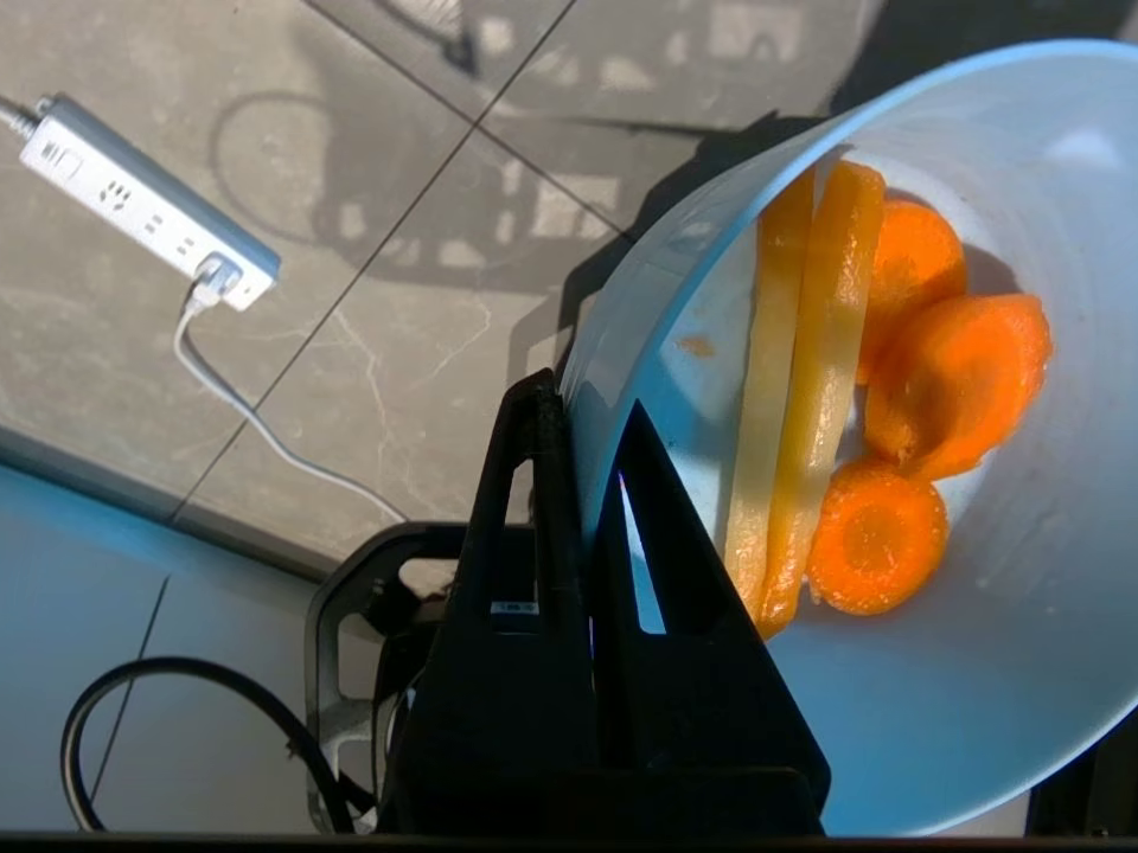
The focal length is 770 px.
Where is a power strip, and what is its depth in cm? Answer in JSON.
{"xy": [77, 152], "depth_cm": 59.6}
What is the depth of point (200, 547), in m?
1.00
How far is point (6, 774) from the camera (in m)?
0.70
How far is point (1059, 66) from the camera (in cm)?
8.7
